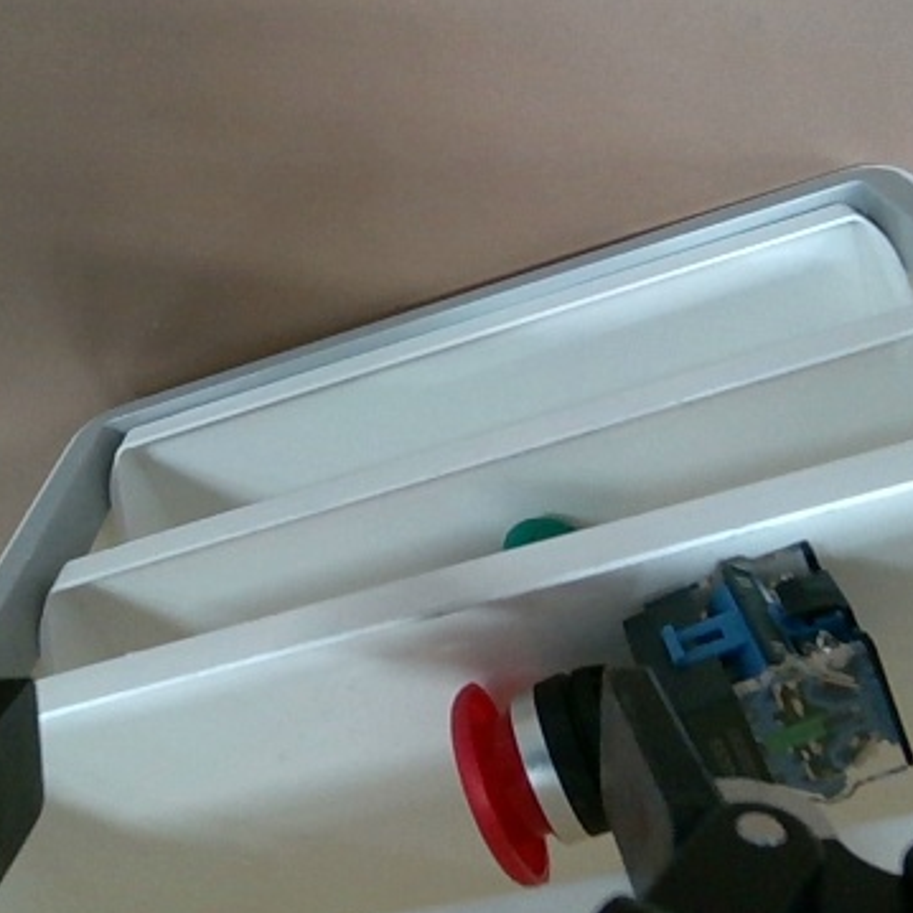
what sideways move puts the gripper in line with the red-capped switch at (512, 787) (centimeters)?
About 3 cm right, I think.
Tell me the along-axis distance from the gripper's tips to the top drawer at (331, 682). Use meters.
Approximately 0.03 m.
